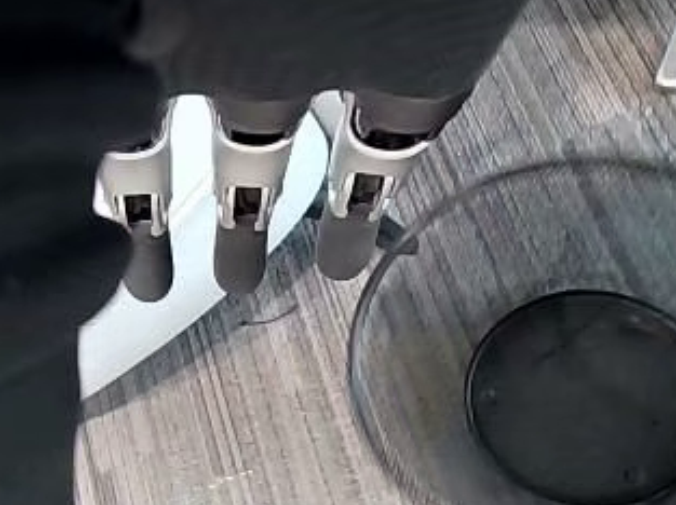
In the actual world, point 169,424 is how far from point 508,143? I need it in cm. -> 46.6 cm
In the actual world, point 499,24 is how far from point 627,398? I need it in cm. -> 55.3 cm
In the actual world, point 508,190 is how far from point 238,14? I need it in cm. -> 60.5 cm
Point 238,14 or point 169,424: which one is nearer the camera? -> point 238,14
